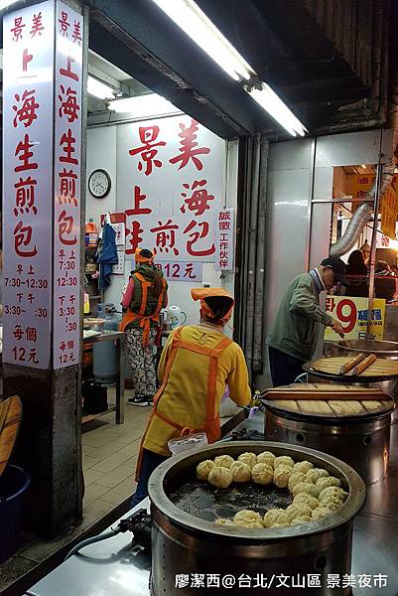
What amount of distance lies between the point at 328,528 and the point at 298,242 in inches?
219

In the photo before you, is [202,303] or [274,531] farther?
[202,303]

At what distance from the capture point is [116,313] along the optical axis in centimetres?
780

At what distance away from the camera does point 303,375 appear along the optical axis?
3.56m

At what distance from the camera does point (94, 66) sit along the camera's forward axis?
679cm

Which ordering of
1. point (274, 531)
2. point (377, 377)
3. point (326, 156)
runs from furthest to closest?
point (326, 156), point (377, 377), point (274, 531)

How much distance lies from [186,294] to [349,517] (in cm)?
612

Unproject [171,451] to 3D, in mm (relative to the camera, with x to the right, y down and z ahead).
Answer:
(-147, 812, 2396)

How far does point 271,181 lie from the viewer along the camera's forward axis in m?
6.50

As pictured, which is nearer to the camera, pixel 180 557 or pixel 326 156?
pixel 180 557

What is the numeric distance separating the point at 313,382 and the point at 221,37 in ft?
8.79

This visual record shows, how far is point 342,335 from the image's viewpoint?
468 cm

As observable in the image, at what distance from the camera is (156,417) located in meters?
2.69

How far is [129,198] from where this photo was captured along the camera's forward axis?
7602 millimetres

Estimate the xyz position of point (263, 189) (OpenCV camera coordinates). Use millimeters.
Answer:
(914, -1541, 6414)

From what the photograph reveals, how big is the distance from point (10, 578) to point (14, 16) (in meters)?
3.78

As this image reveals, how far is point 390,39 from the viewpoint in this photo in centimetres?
534

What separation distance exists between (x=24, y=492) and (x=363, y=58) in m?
5.05

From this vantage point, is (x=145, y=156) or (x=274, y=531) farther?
(x=145, y=156)

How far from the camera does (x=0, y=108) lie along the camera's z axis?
5.85 meters

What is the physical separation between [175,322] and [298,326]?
2.67m

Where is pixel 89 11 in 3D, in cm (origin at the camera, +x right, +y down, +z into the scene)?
(-80, -210, 332)

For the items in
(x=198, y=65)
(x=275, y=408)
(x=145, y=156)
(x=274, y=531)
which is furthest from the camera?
(x=145, y=156)
